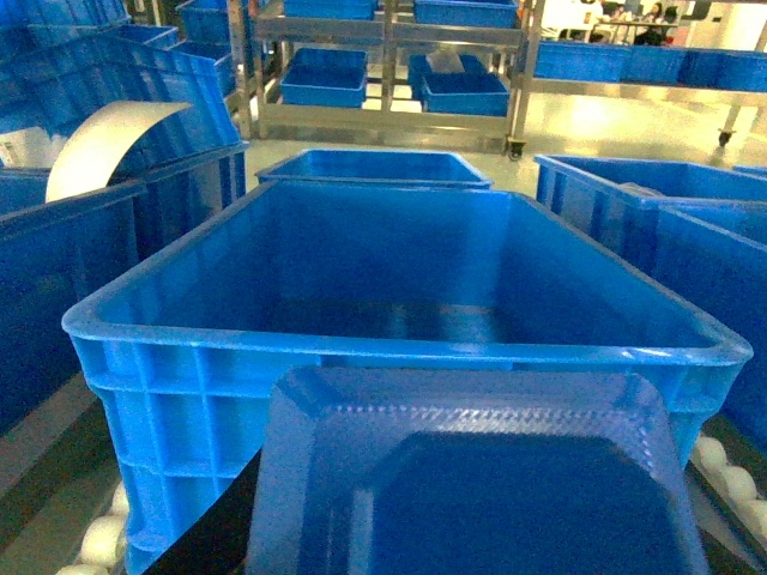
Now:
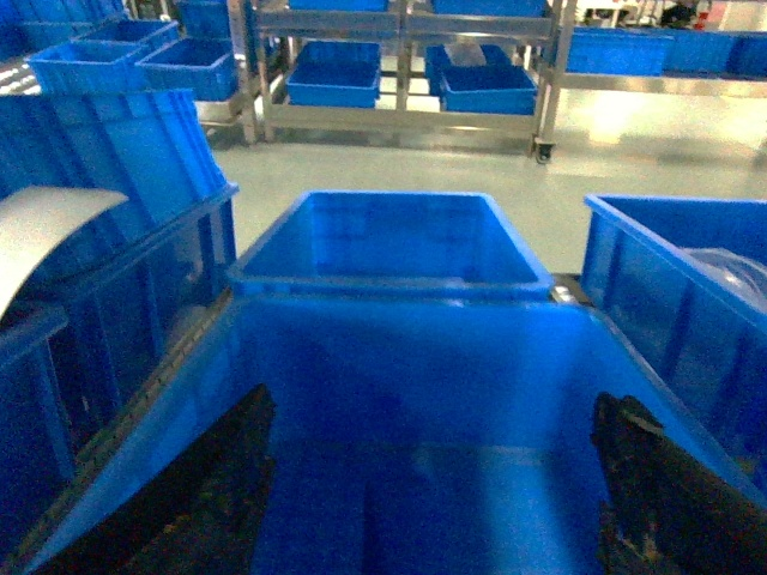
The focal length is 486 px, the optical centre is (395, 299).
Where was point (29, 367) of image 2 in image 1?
[123, 212]
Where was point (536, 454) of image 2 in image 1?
[482, 309]
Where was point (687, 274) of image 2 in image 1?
[597, 188]
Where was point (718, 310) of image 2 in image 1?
[616, 207]
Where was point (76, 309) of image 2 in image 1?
[147, 190]
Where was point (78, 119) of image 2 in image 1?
[143, 62]
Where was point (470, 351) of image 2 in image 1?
[433, 224]
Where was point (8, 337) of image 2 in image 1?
[115, 187]
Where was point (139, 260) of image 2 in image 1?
[183, 174]
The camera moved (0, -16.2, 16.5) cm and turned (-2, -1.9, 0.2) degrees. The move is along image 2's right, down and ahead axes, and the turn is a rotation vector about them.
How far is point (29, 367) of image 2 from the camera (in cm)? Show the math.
In image 1: (123, 212)
Lens distortion: small
Corrected for the turn = (123, 212) rotated by (2, 1.9, -0.2) degrees = (142, 197)
Disparity in y = 197 - 367 = -170 px
Pixels from centre = 197 - 299 = -102 px
Depth = (focal length * move down - pixels from centre * move ahead) / disparity = (486 * (-16.2) - (-102) * 16.5) / (-170) = (-7873.2 - (-1683)) / (-170) = -6190.2 / (-170) = 36.4 cm
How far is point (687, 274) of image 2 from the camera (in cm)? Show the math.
In image 1: (597, 188)
Lens distortion: small
Corrected for the turn = (597, 188) rotated by (2, 1.9, -0.2) degrees = (618, 167)
Disparity in y = 167 - 274 = -107 px
Pixels from centre = 167 - 299 = -132 px
Depth = (focal length * move down - pixels from centre * move ahead) / disparity = (486 * (-16.2) - (-132) * 16.5) / (-107) = (-7873.2 - (-2178)) / (-107) = -5695.2 / (-107) = 53.2 cm
